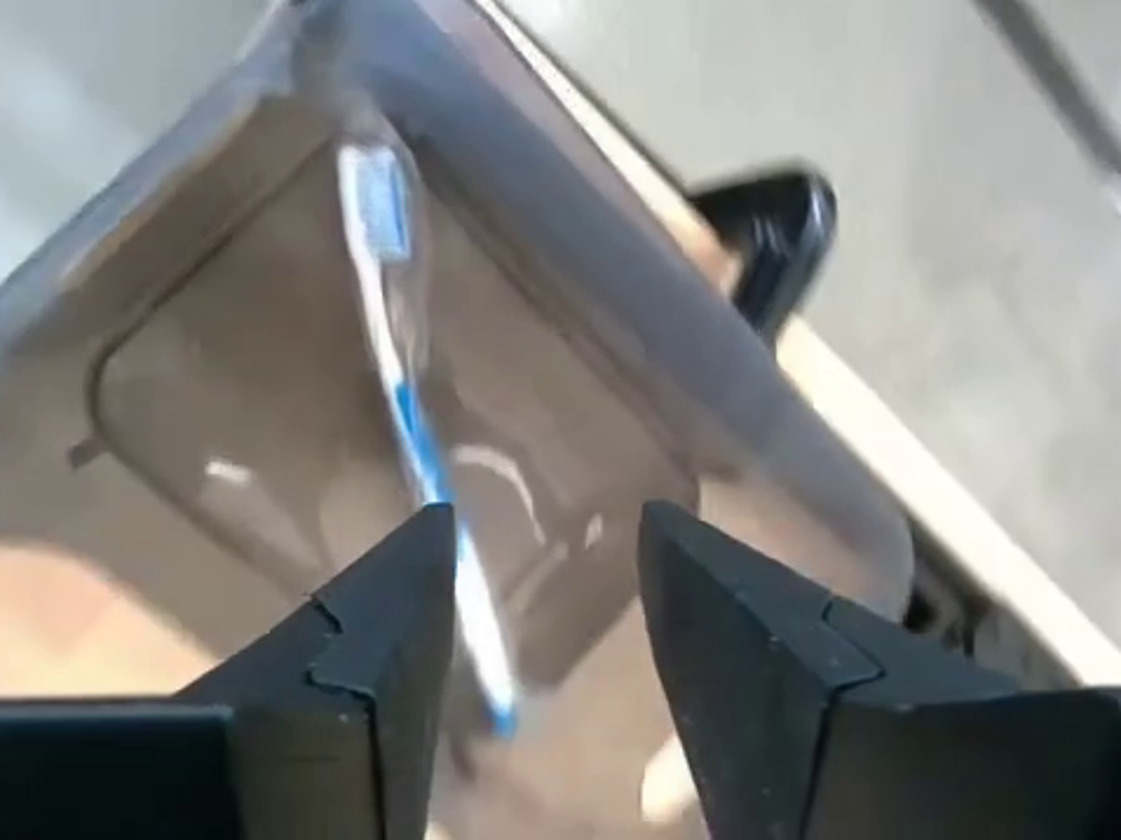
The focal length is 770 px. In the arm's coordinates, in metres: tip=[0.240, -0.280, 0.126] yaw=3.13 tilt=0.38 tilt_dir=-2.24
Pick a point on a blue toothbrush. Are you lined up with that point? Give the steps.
Blue toothbrush: at (413, 418)
Spot straight below the gripper: (432, 450)
Offset right in the picture ~ -0.005 m
Offset up in the picture ~ 0.009 m
Picture right, in the arm's axes = (cos(yaw), sin(yaw)) = (cos(3.13), sin(3.13)) = (-1.000, 0.012)
Picture up, in the arm's axes = (-sin(yaw), cos(yaw)) = (-0.012, -1.000)
Move = offset right * picture right + offset up * picture up = -0.005 * (-1.000, 0.012) + 0.009 * (-0.012, -1.000) = (0.005, -0.009) m
Target = tip + move = (0.240, -0.280) + (0.005, -0.009) = (0.245, -0.289) m
Distance to move = sqrt(0.005**2 + (-0.009)**2) = 0.010 m
Lined up (within 0.02 m)? 0.010 < 0.02, so yes
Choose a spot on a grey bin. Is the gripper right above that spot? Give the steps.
Grey bin: at (167, 442)
Spot straight below the gripper: (432, 450)
Offset right in the picture ~ -0.074 m
Offset up in the picture ~ 0.003 m
Picture right, in the arm's axes = (cos(yaw), sin(yaw)) = (cos(3.13), sin(3.13)) = (-1.000, 0.012)
Picture up, in the arm's axes = (-sin(yaw), cos(yaw)) = (-0.012, -1.000)
Move = offset right * picture right + offset up * picture up = -0.074 * (-1.000, 0.012) + 0.003 * (-0.012, -1.000) = (0.074, -0.004) m
Target = tip + move = (0.240, -0.280) + (0.074, -0.004) = (0.314, -0.284) m
Distance to move = sqrt(0.074**2 + (-0.004)**2) = 0.074 m
Lined up (within 0.02 m)? 0.074 >= 0.02, so no
